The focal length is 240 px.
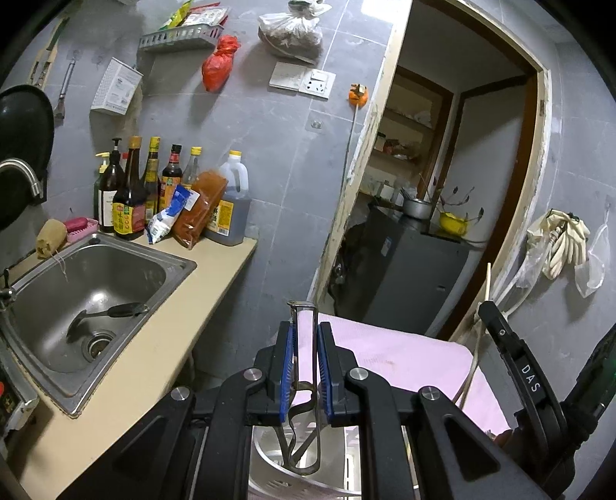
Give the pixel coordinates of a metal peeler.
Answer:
[304, 389]

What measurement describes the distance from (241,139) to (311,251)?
15.64 inches

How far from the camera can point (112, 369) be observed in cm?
21.2

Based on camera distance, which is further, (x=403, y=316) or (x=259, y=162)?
(x=403, y=316)

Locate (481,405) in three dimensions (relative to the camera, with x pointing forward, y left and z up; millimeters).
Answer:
(322, -363, -280)

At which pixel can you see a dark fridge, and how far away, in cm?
(404,277), 114.2 cm

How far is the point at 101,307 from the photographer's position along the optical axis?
439mm

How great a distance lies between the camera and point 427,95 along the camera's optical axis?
4.709 ft

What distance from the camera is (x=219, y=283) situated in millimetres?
464

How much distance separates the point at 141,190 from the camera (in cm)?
47.6

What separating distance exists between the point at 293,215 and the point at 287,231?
0.166 feet

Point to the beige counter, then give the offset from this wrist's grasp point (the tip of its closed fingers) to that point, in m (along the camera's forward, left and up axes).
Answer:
(162, 346), offset (0.152, 0.202, -0.077)

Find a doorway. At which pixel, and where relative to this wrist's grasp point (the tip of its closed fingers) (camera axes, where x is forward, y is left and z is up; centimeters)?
[435, 185], offset (151.2, -107.4, 71.4)

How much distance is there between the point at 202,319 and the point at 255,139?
500 millimetres

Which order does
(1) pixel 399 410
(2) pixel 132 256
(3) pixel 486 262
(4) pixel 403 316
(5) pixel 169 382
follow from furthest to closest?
(4) pixel 403 316 > (3) pixel 486 262 > (2) pixel 132 256 > (5) pixel 169 382 > (1) pixel 399 410

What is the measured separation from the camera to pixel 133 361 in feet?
0.783

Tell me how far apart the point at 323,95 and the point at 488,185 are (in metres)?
1.136

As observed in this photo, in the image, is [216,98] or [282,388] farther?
[216,98]

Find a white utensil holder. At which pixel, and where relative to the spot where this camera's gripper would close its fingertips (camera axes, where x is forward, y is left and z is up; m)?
[270,462], offset (-0.024, 0.020, -0.082)

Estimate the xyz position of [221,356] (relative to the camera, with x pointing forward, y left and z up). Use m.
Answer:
(0.943, 0.360, -0.384)

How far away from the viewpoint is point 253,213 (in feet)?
2.226

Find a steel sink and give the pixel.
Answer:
(89, 292)

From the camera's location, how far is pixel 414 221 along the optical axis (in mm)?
1292
